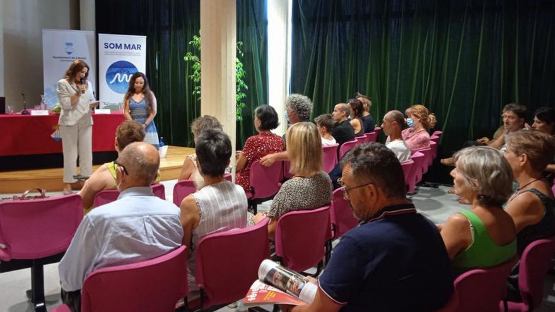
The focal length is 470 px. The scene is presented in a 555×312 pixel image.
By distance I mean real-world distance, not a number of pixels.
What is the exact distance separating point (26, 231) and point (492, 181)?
96.0 inches

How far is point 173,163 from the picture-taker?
291 inches

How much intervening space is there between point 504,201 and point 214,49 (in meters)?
4.03

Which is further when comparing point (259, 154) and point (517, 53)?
point (517, 53)

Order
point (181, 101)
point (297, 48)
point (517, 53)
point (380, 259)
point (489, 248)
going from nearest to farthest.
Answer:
point (380, 259) → point (489, 248) → point (517, 53) → point (297, 48) → point (181, 101)

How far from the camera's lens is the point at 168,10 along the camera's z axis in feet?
33.7

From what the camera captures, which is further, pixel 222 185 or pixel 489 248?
pixel 222 185

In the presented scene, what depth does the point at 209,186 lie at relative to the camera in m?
2.35

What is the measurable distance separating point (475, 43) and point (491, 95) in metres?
0.82

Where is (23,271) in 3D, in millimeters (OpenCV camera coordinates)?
(-2010, 919, 3711)

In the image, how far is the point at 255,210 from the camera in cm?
447

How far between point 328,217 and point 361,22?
230 inches

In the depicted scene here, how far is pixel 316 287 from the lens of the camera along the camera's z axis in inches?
63.2

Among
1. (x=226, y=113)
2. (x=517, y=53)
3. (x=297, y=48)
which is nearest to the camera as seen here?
(x=226, y=113)

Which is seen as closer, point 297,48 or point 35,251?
point 35,251

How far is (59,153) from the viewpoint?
704 cm

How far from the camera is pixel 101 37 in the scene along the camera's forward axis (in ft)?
29.0

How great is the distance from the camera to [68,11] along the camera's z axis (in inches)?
405

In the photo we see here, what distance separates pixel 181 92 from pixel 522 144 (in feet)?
28.3

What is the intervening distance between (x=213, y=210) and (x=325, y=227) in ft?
2.76

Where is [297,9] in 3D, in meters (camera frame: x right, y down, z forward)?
(0.36, -2.65, 8.48)

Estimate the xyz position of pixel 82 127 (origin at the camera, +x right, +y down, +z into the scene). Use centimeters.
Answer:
(-253, -37, 606)

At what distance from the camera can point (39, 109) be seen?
7258 mm
